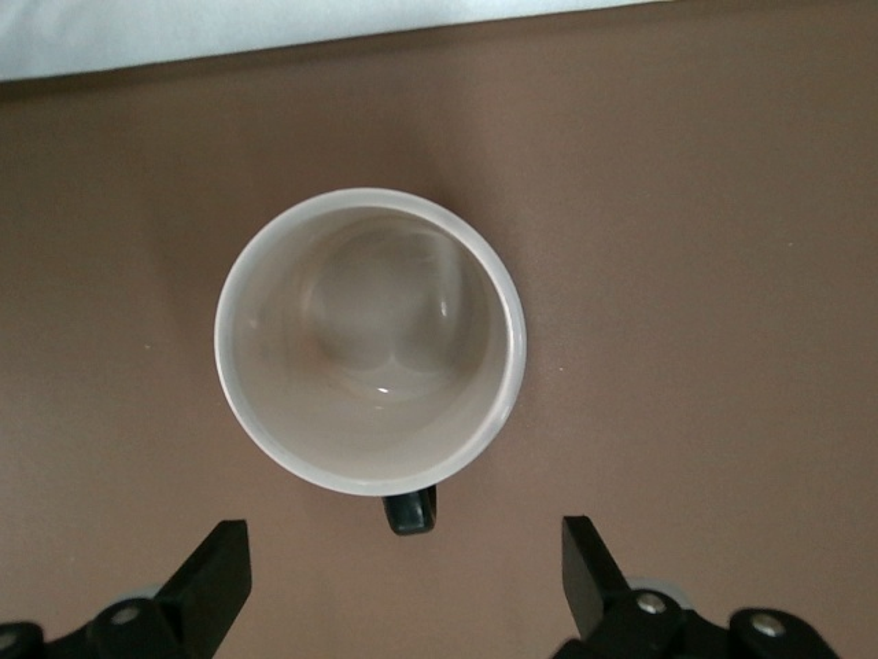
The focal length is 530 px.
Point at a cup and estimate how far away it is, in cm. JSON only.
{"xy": [371, 342], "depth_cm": 24.4}
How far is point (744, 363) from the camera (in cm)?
24.7
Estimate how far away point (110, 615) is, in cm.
10.2
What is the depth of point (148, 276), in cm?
23.9
